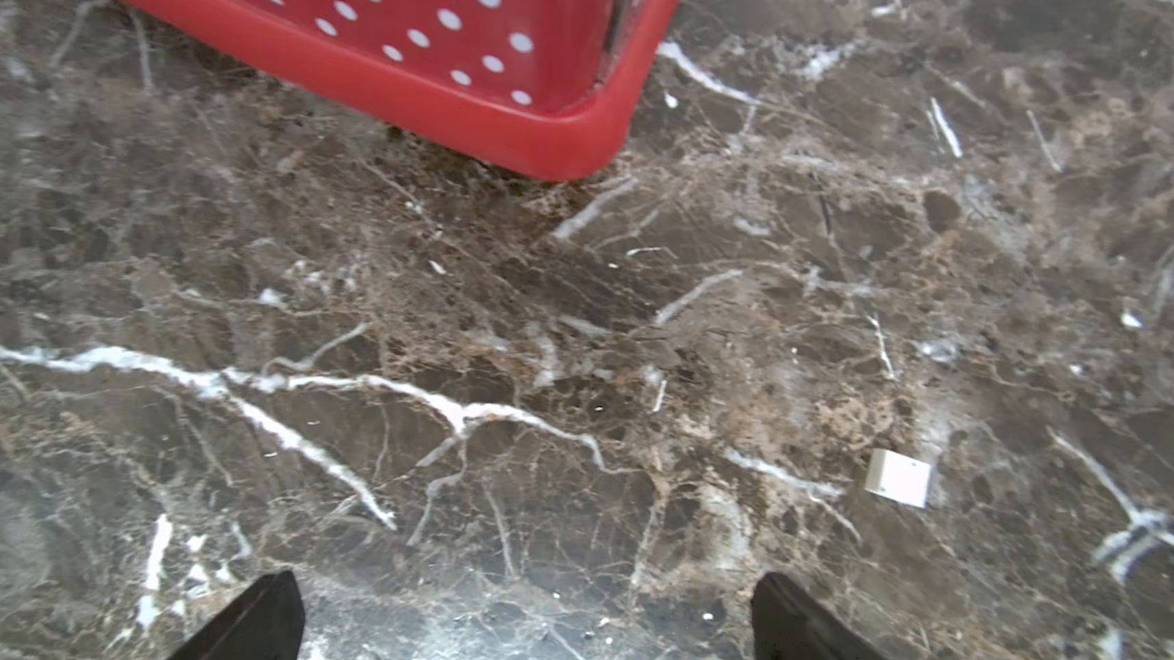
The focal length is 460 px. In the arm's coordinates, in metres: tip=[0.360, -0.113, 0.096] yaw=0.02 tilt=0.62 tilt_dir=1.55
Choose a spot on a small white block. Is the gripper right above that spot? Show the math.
Small white block: at (899, 477)
Going straight down, the gripper lands at: (515, 509)
Error right in the picture ≈ 0.146 m
Error up in the picture ≈ 0.011 m
Picture right, in the arm's axes = (cos(yaw), sin(yaw)) = (cos(0.02), sin(0.02)) = (1.000, 0.020)
Picture up, in the arm's axes = (-sin(yaw), cos(yaw)) = (-0.020, 1.000)
Move = error right · picture right + error up · picture up = 0.146 · (1.000, 0.020) + 0.011 · (-0.020, 1.000) = (0.146, 0.014) m
Goal = tip + move = (0.360, -0.113) + (0.146, 0.014) = (0.506, -0.099) m
Distance to move = √(0.146² + 0.014²) = 0.147 m
Lined up (within 0.02 m)? 0.147 ≥ 0.02, so no
